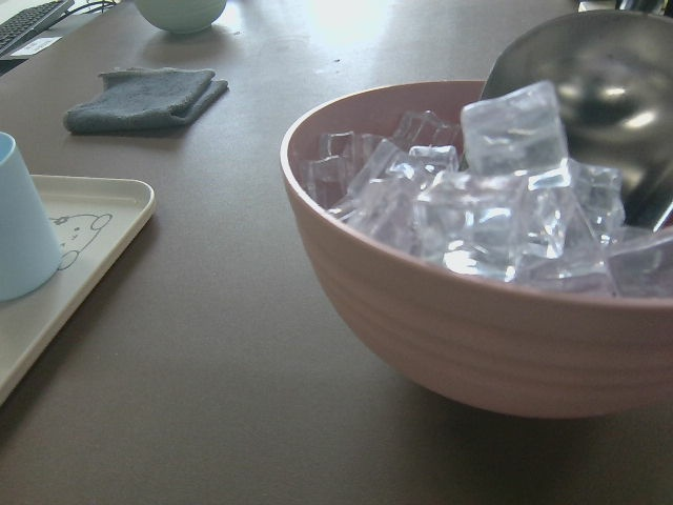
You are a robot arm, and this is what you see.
- If the ice located at (512, 132) and the light-blue cup located at (28, 242) were slid sideways until both sat on one line of sight from the camera, which would block the view of the other, the ice located at (512, 132) or the light-blue cup located at (28, 242)?
= the ice
- Which direction, left or right, is a sideways-moving arm going if it passes over the ice located at (512, 132) before the light-blue cup located at (28, 242)?
= left
- If this photo were flipped horizontally, which side of the light-blue cup located at (28, 242) would the ice located at (512, 132) appear on, left or right?
= left
- If the light-blue cup located at (28, 242) and the ice located at (512, 132) were towed in a line straight toward the camera, would the light-blue cup located at (28, 242) be in front?
= no
